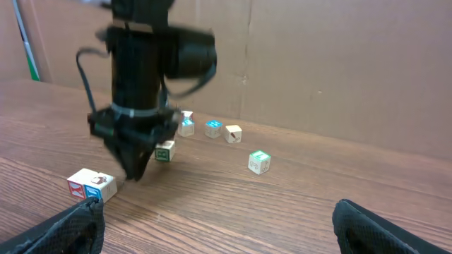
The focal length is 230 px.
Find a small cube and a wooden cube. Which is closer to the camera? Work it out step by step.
Small cube: pixel (259, 158), depth ≈ 41.9 cm
Wooden cube: pixel (212, 129), depth ≈ 53.3 cm
Comparison: 41.9 < 53.3
Closer to the camera: small cube
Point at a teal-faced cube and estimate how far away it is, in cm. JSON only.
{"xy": [167, 156], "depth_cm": 43.8}
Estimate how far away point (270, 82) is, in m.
0.591
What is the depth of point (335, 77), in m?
0.536
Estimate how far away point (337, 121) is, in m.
0.572
